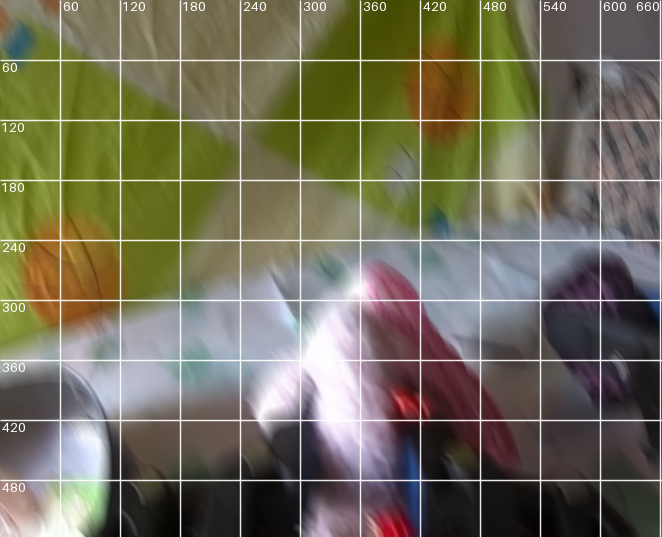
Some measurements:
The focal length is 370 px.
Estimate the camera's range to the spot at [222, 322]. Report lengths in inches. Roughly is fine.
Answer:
I'd say 15 inches.
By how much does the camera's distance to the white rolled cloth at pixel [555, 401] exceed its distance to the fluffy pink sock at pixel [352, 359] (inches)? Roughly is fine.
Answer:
That's about 3 inches.
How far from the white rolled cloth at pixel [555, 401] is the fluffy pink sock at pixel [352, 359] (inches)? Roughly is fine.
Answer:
Around 6 inches, point to point.
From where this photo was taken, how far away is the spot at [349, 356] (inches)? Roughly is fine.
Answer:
It's roughly 4 inches from the lens.
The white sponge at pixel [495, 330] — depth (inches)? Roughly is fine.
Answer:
I'd say 10 inches.
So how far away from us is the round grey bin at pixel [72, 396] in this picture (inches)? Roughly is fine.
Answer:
That's 8 inches.
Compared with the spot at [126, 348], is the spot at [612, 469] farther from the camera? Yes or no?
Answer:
no
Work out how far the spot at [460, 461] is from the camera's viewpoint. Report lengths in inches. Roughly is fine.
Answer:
The camera is 3 inches from the spot at [460, 461].
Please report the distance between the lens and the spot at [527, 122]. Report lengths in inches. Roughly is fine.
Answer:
19 inches from the camera.
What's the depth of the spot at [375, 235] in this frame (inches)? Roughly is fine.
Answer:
The camera is 20 inches from the spot at [375, 235].
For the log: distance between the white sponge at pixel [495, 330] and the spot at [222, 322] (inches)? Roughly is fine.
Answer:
11 inches
